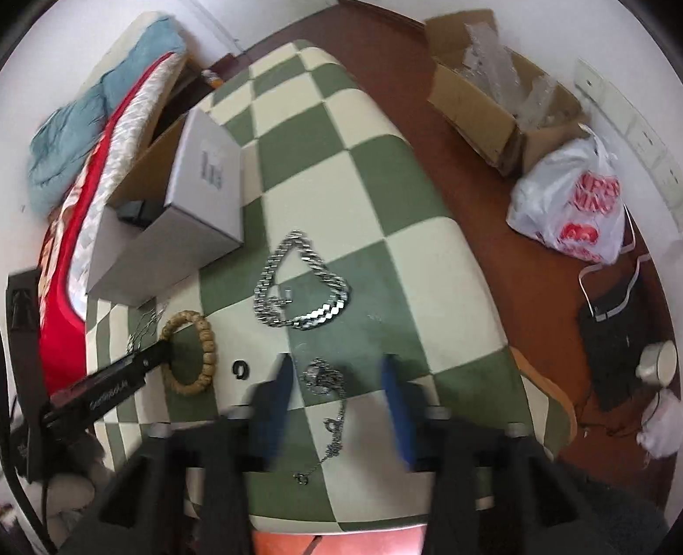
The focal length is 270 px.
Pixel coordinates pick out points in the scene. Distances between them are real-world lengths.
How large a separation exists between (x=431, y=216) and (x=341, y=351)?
3.66 inches

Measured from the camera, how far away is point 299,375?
0.151 meters

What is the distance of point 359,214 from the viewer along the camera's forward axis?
6.51 inches

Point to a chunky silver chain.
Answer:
(300, 284)

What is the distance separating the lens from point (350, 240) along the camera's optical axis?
0.163m

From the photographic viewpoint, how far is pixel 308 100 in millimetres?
222

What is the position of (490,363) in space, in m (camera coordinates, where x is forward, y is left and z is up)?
(0.116, -0.075, -0.043)

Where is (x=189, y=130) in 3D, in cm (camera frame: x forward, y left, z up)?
(16.0, 11.6, 11.5)

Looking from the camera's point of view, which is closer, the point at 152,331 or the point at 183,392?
the point at 183,392

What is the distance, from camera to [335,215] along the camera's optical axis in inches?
6.76

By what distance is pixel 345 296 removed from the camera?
0.152 meters

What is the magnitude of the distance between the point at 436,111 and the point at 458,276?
2.607 ft

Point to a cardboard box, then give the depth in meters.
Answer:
(495,109), 0.409 meters

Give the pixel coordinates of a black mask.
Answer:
(615, 319)

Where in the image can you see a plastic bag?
(576, 205)

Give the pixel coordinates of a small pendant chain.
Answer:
(327,389)

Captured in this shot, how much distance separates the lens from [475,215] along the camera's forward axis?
0.572 metres

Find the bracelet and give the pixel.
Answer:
(195,349)

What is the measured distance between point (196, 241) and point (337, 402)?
14.5 cm

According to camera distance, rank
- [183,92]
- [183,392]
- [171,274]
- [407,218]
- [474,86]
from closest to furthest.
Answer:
[407,218], [183,392], [171,274], [474,86], [183,92]

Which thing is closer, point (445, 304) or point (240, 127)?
point (445, 304)

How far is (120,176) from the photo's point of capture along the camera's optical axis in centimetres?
54.5

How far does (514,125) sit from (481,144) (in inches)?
4.48
